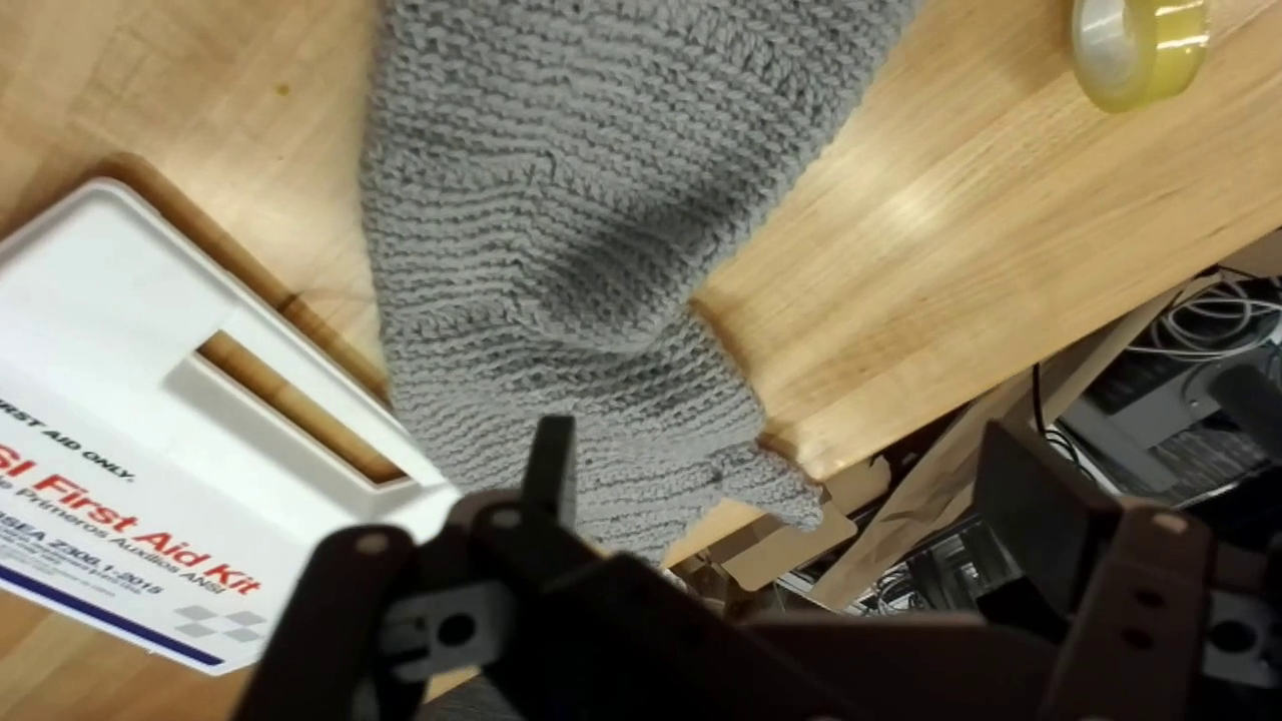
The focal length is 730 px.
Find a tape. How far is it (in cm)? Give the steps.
Position in the image: (1148, 55)
Endpoints: (1072, 57), (1205, 57)
Size in pixels = 1205 - 1072 = 133 px
Actual size ≈ 3.8 cm
Depth = focal length × actual size / size in pixels = 730 × 3.8 / 133 = 20.9 cm
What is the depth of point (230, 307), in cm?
25.8
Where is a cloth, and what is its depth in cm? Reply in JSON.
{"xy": [590, 209], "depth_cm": 25.2}
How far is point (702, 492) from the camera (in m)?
0.35
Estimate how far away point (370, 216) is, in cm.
23.7
